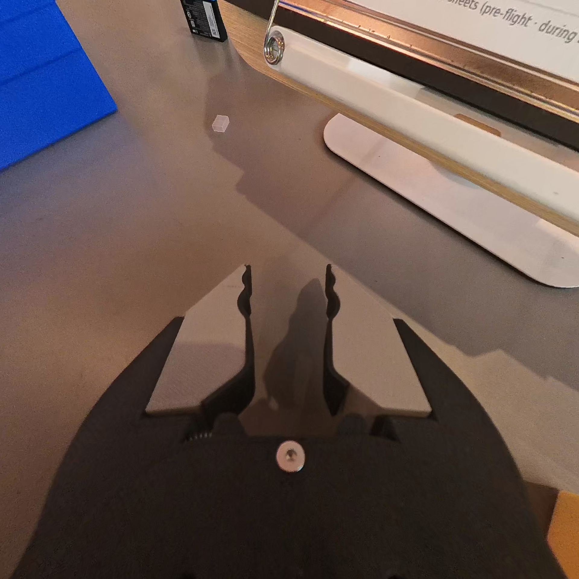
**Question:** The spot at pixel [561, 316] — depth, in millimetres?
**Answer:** 152 mm

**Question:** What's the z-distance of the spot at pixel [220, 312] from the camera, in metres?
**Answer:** 0.095 m

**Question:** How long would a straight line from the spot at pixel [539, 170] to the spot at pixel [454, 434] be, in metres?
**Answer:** 0.088 m

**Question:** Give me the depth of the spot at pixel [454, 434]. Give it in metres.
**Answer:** 0.058 m

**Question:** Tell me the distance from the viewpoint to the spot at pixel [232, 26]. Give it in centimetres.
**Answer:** 14.1 cm

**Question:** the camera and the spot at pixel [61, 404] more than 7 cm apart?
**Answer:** Yes

